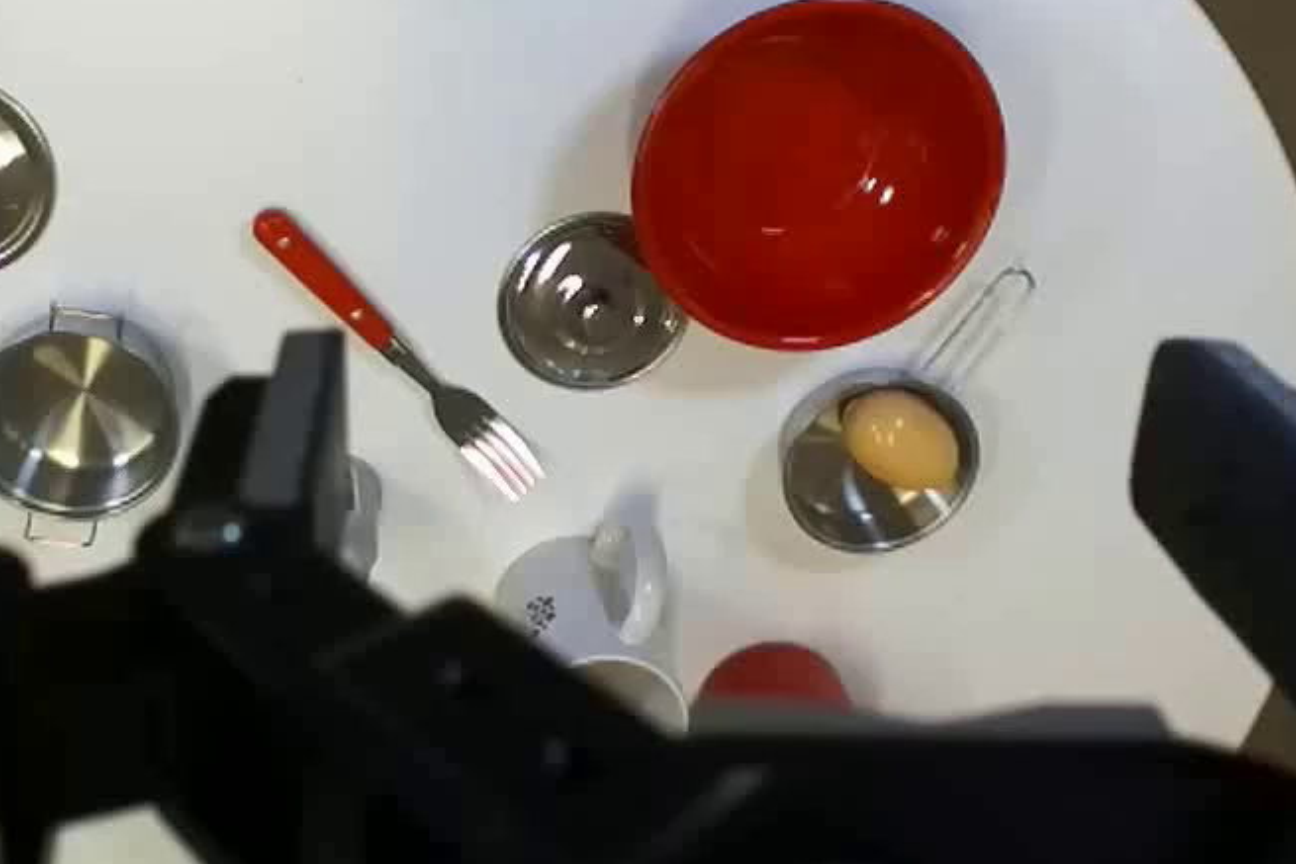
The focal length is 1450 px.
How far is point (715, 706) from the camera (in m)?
0.760
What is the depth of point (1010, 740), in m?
0.097
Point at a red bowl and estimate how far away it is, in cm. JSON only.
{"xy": [818, 174], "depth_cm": 68.0}
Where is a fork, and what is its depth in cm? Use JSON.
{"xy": [382, 335], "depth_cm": 69.7}
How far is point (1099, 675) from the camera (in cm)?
80.2
